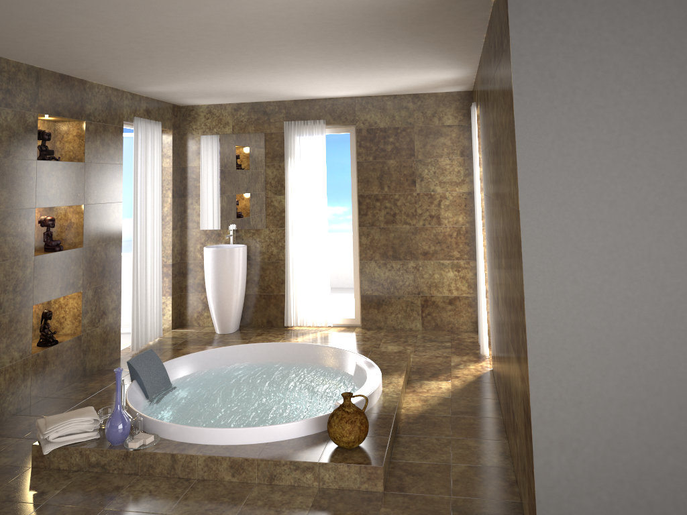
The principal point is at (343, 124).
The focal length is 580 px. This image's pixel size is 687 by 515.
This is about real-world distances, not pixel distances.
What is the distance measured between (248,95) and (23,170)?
2.41 metres

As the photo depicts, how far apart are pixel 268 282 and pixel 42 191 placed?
2746 mm

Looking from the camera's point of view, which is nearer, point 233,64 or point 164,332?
point 233,64

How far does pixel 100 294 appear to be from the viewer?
16.7ft

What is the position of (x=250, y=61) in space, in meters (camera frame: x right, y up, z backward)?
(-0.71, 0.48, -4.44)

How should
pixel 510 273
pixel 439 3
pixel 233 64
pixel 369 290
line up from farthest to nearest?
pixel 369 290, pixel 233 64, pixel 439 3, pixel 510 273

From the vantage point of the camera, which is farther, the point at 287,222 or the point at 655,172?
the point at 287,222

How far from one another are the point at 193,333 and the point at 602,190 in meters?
5.07

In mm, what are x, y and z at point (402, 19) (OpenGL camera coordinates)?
(347, 614, -3388)

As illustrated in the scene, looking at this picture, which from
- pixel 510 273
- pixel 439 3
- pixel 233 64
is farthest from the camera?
pixel 233 64

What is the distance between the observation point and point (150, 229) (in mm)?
5913

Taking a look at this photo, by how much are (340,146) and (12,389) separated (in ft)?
60.0

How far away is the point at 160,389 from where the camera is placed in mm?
4242

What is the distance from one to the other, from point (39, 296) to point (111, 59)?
187 centimetres

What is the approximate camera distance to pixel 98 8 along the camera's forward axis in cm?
304

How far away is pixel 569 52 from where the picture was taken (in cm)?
236

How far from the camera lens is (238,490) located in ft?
9.75

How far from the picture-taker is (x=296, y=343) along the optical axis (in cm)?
493

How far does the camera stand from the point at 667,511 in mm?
2145

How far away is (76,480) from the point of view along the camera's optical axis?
3.12 metres

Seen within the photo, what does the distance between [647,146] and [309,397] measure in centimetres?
290

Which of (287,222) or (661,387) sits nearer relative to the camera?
(661,387)

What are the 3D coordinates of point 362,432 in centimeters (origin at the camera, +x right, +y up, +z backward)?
(10, -165, -310)
